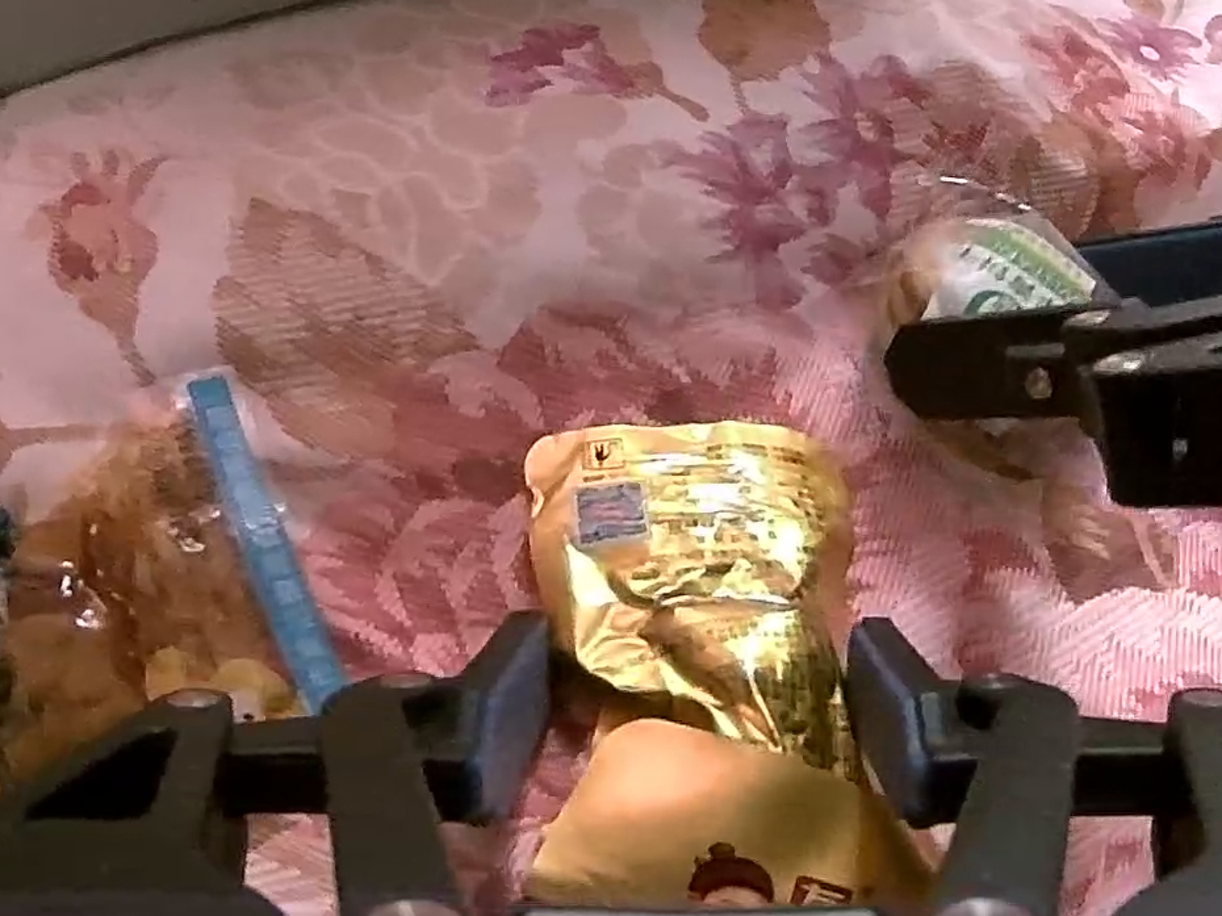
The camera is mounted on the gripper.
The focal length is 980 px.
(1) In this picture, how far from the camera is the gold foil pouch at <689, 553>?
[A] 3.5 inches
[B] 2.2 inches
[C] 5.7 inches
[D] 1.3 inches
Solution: C
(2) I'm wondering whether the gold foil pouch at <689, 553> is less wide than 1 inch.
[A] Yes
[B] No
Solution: B
